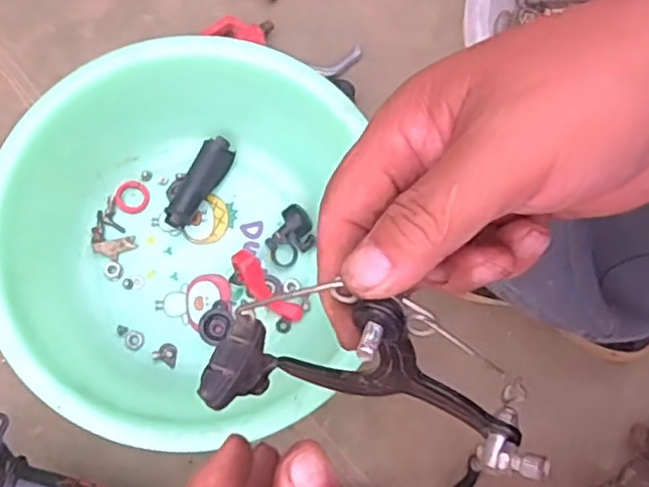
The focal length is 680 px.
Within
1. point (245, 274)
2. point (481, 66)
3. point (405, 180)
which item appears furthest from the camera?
point (245, 274)

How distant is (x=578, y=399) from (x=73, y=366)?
475mm

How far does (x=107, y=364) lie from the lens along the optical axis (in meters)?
0.605

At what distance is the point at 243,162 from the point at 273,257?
10.5 cm

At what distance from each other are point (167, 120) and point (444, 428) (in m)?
0.412

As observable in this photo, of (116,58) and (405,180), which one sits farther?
(116,58)

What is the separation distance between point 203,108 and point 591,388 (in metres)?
0.472

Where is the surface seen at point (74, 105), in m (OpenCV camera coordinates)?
(-0.231, -0.127, 0.610)

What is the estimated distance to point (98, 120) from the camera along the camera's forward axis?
0.639 meters

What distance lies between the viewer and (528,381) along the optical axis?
67.7 cm

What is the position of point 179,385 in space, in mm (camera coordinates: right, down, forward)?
(-137, 134, 635)

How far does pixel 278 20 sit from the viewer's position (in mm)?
755

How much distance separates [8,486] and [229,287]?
26.2 cm

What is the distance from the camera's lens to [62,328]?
596 millimetres

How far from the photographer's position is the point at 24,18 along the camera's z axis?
73.3 centimetres

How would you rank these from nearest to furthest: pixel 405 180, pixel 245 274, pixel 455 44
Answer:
pixel 405 180, pixel 245 274, pixel 455 44

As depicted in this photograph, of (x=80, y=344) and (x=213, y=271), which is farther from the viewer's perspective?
(x=213, y=271)

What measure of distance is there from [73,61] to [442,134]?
61.7cm

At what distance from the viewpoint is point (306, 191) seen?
69.7cm

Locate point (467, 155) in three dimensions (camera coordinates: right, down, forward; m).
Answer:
(0.039, -0.024, 0.190)

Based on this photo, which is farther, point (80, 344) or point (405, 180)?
point (80, 344)

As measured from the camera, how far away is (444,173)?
7.63 inches

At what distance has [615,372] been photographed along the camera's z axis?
688 millimetres
